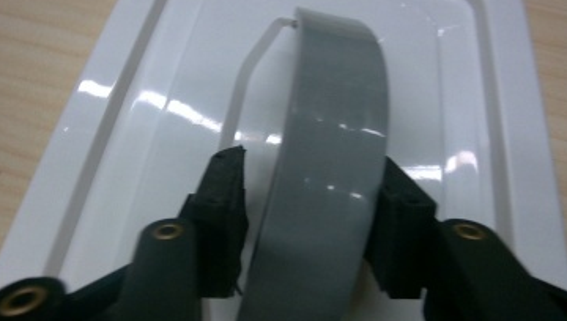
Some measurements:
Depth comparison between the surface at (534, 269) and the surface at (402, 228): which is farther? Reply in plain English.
That's the surface at (534, 269).
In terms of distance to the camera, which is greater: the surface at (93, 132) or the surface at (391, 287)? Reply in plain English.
The surface at (93, 132) is the more distant one.
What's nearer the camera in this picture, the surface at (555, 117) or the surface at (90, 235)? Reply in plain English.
Closer: the surface at (90, 235)
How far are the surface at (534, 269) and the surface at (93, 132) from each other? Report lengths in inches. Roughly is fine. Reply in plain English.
I'd say 7 inches.
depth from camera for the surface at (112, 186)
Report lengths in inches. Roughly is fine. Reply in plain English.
I'd estimate 5 inches.
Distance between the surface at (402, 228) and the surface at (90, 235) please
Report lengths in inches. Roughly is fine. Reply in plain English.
Roughly 4 inches in a straight line.
